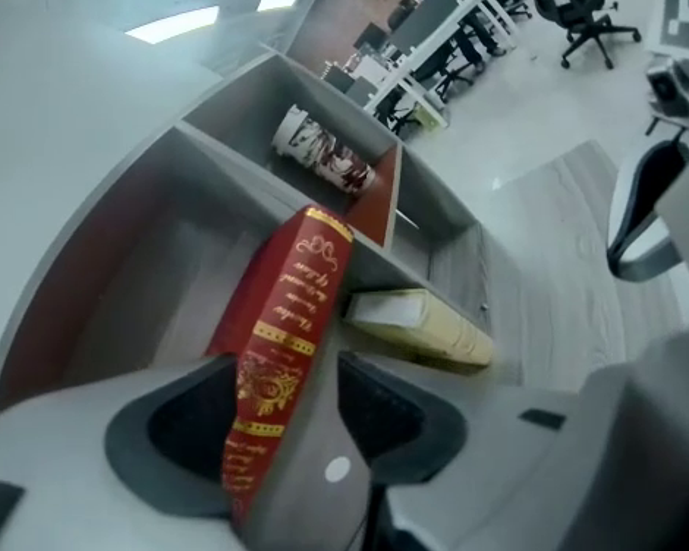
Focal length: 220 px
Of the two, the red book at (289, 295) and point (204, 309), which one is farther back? That's point (204, 309).
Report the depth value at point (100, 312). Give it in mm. Maybe 160 millimetres.
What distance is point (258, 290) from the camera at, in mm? It's roughly 166 millimetres from the lens.
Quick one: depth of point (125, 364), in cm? Somewhere near 17.4 centimetres.
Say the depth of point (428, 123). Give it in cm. Around 213.9 centimetres.
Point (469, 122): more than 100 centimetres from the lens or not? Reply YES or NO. YES
